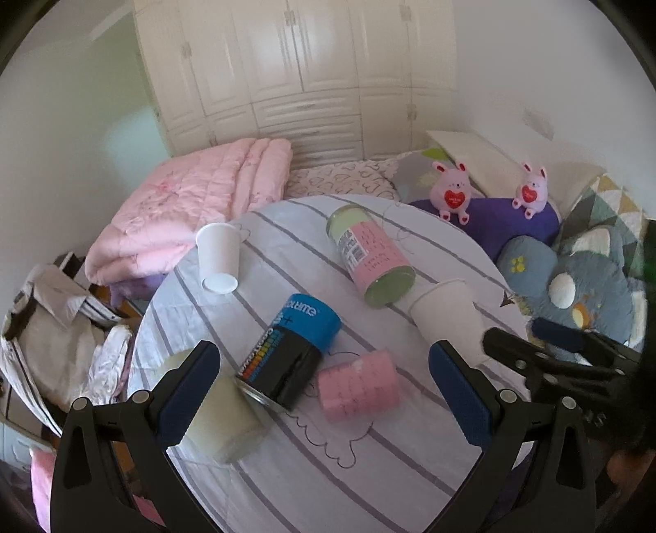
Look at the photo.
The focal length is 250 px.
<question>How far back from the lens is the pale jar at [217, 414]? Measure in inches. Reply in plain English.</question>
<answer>The depth is 6.8 inches.</answer>
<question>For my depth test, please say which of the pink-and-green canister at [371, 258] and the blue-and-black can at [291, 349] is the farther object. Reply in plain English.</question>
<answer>The more distant is the pink-and-green canister.</answer>
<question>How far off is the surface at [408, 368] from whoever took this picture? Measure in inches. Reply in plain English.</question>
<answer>9.5 inches from the camera.</answer>
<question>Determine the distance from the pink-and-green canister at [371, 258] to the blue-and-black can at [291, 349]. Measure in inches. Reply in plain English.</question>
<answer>Best guess: 5.1 inches.</answer>
